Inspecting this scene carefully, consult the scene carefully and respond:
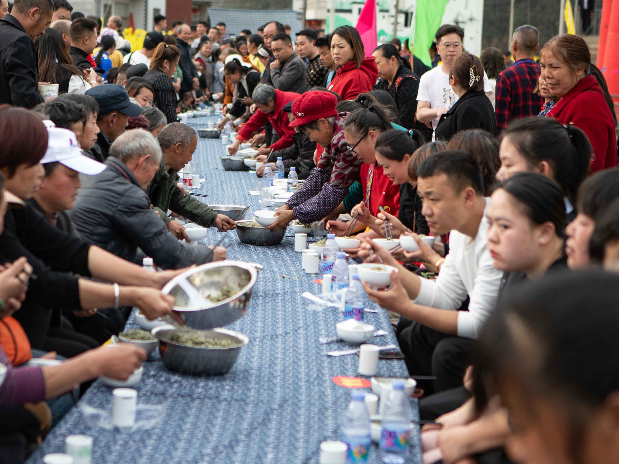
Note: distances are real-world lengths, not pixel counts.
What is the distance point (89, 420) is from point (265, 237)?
285 centimetres

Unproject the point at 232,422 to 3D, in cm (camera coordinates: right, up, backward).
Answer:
(-23, -55, -251)

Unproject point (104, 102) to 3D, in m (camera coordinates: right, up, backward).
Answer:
(-1.26, 0.79, -5.19)

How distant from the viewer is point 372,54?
28.4ft

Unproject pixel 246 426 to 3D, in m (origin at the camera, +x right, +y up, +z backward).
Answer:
(-0.18, -0.56, -2.49)

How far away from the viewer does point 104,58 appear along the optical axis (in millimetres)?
10508

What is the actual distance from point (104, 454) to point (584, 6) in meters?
25.7

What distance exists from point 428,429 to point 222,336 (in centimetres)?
77

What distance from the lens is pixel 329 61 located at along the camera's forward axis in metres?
9.17

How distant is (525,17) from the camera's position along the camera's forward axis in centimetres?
5952

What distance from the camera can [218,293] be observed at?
10.4ft

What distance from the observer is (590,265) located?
2.13 metres

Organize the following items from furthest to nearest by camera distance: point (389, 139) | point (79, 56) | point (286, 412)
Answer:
point (79, 56) → point (389, 139) → point (286, 412)

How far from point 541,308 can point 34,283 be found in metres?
2.40

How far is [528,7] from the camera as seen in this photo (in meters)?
59.3

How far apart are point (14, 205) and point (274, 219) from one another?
232cm

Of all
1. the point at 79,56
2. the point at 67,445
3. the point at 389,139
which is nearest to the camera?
the point at 67,445

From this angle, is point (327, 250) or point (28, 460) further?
point (327, 250)

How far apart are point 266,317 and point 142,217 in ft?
2.49

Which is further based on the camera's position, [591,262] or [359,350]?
[359,350]

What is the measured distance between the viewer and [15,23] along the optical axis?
5.33 metres

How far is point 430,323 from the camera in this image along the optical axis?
3265mm

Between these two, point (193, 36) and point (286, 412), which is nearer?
point (286, 412)
